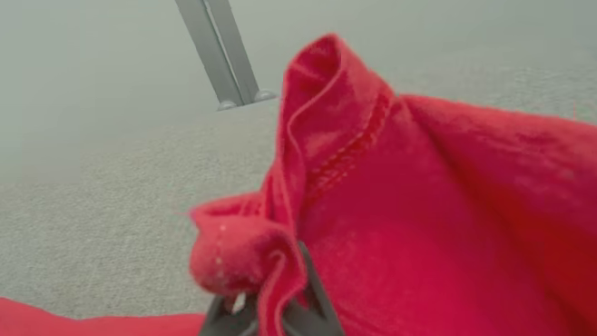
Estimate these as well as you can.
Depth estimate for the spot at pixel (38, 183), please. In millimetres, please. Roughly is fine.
400 mm
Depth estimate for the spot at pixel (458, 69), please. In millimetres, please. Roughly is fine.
352 mm
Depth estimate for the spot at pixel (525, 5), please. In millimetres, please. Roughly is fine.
659 mm
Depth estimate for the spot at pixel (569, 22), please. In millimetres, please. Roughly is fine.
666 mm
